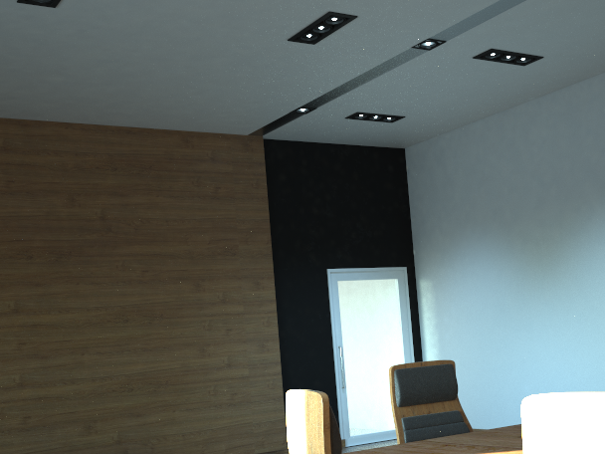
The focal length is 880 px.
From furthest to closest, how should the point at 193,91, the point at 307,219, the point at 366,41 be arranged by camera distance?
the point at 307,219
the point at 193,91
the point at 366,41

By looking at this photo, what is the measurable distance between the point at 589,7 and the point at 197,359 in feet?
17.4

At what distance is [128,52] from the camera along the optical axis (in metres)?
7.35

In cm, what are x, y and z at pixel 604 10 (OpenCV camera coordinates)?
(240, -172, 706)

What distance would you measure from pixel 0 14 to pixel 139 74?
163 cm

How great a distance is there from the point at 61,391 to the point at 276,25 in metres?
4.26

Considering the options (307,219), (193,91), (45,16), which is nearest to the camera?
(45,16)

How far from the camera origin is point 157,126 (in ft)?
31.8

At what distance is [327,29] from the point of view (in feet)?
23.3

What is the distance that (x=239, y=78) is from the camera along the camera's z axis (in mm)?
8193

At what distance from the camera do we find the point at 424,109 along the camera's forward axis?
31.8ft

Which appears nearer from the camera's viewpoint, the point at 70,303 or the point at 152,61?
the point at 152,61

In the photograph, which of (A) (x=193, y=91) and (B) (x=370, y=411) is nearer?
(A) (x=193, y=91)

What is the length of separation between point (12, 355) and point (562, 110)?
6.07 meters

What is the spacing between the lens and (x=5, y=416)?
8490mm

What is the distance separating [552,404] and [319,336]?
897cm

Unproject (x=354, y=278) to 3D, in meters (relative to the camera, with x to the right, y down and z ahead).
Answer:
(0.65, 0.63, 10.87)

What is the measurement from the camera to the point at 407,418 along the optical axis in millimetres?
4204

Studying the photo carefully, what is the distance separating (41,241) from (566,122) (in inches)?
216

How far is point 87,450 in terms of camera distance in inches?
347

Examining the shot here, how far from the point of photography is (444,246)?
1086cm

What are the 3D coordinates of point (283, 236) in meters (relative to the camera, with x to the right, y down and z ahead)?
(-0.23, 0.12, 10.45)

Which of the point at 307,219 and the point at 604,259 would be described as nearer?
the point at 604,259
